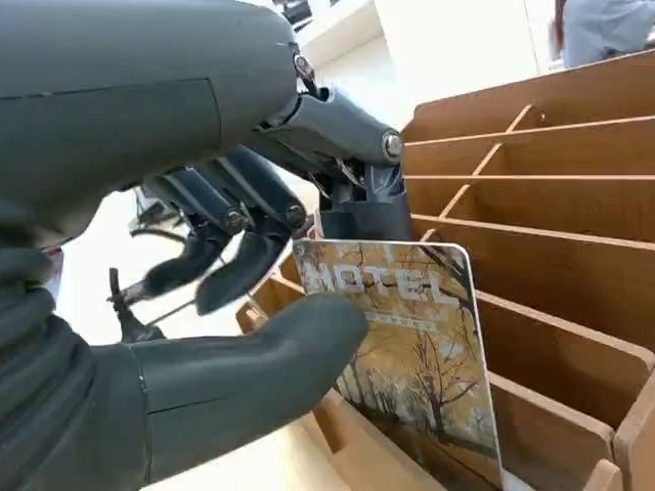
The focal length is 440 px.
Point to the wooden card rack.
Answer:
(640, 236)

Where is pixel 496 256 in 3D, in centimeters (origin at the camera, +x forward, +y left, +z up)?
(15.2, -6.1, -0.4)

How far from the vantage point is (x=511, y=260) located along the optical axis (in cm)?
14.7

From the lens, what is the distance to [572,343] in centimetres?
10.2

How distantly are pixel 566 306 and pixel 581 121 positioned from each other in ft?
0.32

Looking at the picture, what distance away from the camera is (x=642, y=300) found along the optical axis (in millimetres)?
112

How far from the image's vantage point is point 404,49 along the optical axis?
15.53 inches

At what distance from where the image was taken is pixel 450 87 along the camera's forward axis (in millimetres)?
416

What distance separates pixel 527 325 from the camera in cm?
11.3

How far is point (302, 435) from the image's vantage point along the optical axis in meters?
0.23

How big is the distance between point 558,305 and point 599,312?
0.54 inches

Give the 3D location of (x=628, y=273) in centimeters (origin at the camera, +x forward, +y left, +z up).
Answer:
(11.2, -8.2, -0.8)

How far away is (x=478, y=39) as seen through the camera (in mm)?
414
